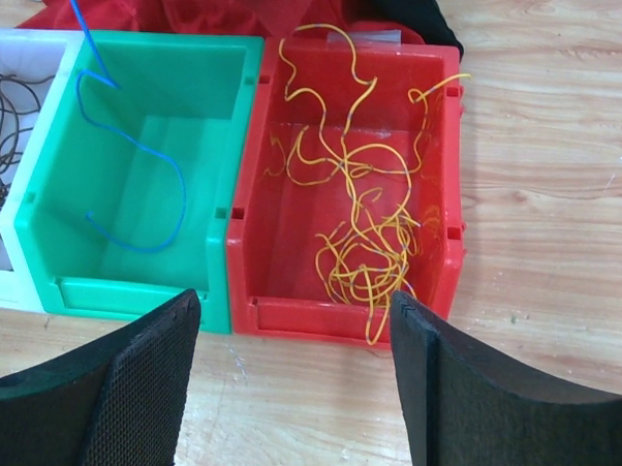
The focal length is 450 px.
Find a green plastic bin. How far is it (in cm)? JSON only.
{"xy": [179, 105], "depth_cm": 34.1}
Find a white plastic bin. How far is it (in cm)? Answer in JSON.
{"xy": [32, 54], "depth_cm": 30.4}
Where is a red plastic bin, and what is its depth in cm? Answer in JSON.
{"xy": [285, 211], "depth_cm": 31.4}
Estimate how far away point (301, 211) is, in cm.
31.4
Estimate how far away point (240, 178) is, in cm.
24.5
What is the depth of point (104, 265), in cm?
31.4
